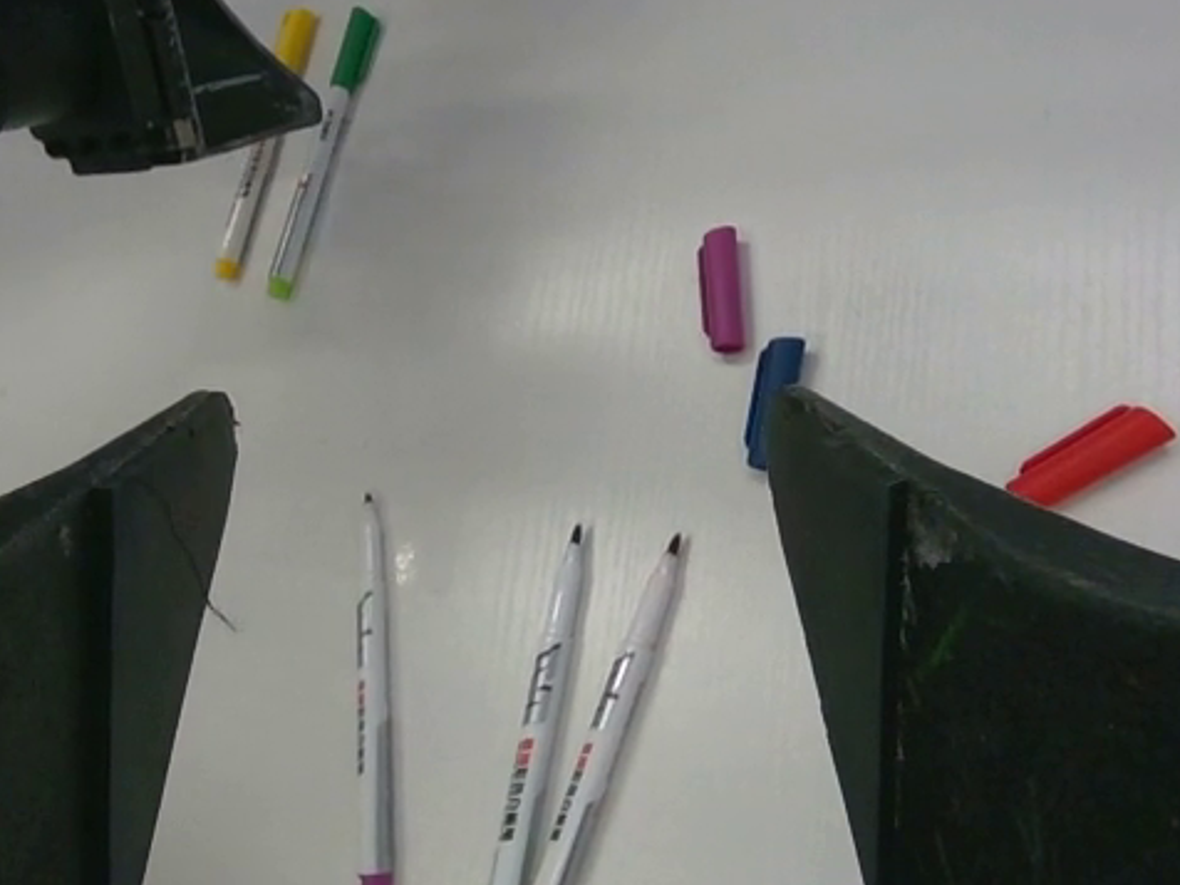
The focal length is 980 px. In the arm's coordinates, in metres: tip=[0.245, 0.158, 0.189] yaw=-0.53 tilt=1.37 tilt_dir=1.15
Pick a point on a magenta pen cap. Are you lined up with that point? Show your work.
Magenta pen cap: at (722, 254)
Going straight down, the gripper lands at: (789, 579)
Offset right in the picture ≈ -0.005 m
Offset up in the picture ≈ 0.104 m
Picture right, in the arm's axes = (cos(yaw), sin(yaw)) = (cos(-0.53), sin(-0.53)) = (0.863, -0.506)
Picture up, in the arm's axes = (-sin(yaw), cos(yaw)) = (0.506, 0.863)
Move = offset right * picture right + offset up * picture up = -0.005 * (0.863, -0.506) + 0.104 * (0.506, 0.863) = (0.048, 0.092) m
Target = tip + move = (0.245, 0.158) + (0.048, 0.092) = (0.293, 0.250) m
Length of the move = sqrt(0.048^2 + 0.092^2) = 0.104 m
Lined up (within 0.02 m)? 0.104 >= 0.02, so no
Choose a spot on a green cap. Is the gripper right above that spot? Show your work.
Green cap: at (358, 45)
Going straight down, the gripper lands at: (789, 579)
Offset right in the picture ≈ -0.160 m
Offset up in the picture ≈ 0.250 m
Picture right, in the arm's axes = (cos(yaw), sin(yaw)) = (cos(-0.53), sin(-0.53)) = (0.863, -0.506)
Picture up, in the arm's axes = (-sin(yaw), cos(yaw)) = (0.506, 0.863)
Move = offset right * picture right + offset up * picture up = -0.160 * (0.863, -0.506) + 0.250 * (0.506, 0.863) = (-0.012, 0.297) m
Target = tip + move = (0.245, 0.158) + (-0.012, 0.297) = (0.233, 0.455) m
Length of the move = sqrt((-0.012)^2 + 0.297^2) = 0.297 m
Lined up (within 0.02 m)? 0.297 >= 0.02, so no
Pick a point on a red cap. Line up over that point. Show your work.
Red cap: at (1119, 435)
Going straight down, the gripper lands at: (789, 579)
Offset right in the picture ≈ 0.092 m
Offset up in the picture ≈ 0.026 m
Picture right, in the arm's axes = (cos(yaw), sin(yaw)) = (cos(-0.53), sin(-0.53)) = (0.863, -0.506)
Picture up, in the arm's axes = (-sin(yaw), cos(yaw)) = (0.506, 0.863)
Move = offset right * picture right + offset up * picture up = 0.092 * (0.863, -0.506) + 0.026 * (0.506, 0.863) = (0.093, -0.024) m
Target = tip + move = (0.245, 0.158) + (0.093, -0.024) = (0.338, 0.134) m
Length of the move = sqrt(0.093^2 + (-0.024)^2) = 0.096 m
Lined up already (within 0.02 m)? 0.096 >= 0.02, so no
